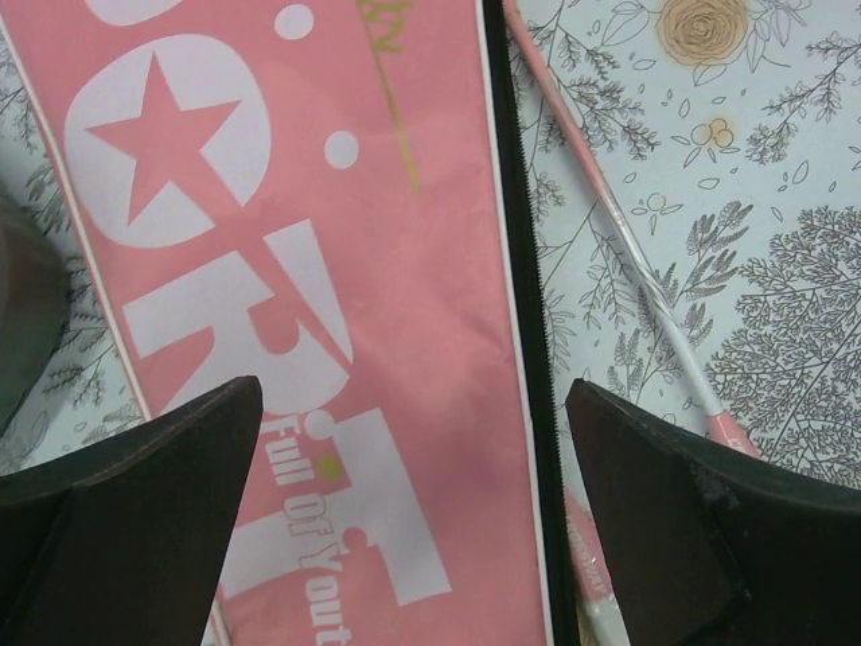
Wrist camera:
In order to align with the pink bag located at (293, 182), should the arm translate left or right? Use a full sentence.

Relative to the gripper, the pink bag located at (293, 182) is on the left.

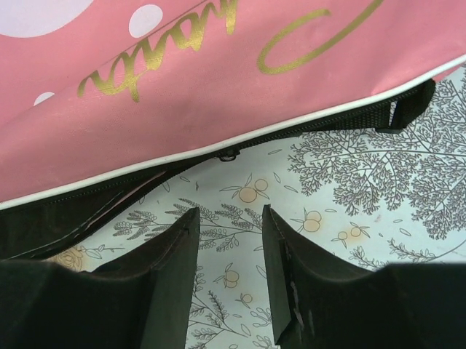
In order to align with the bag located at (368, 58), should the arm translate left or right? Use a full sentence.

Relative to the gripper, the bag located at (368, 58) is on the right.

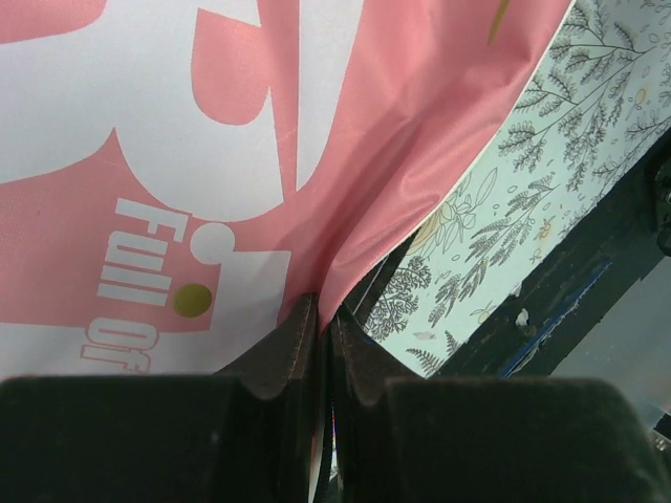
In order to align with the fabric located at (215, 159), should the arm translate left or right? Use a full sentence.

Relative to the gripper, the fabric located at (215, 159) is on the left.

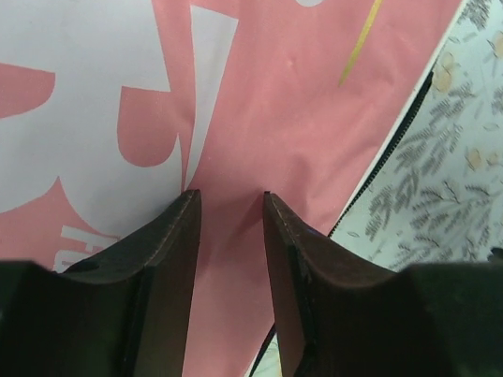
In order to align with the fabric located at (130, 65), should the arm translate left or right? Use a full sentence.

Relative to the gripper, the fabric located at (130, 65) is on the left.

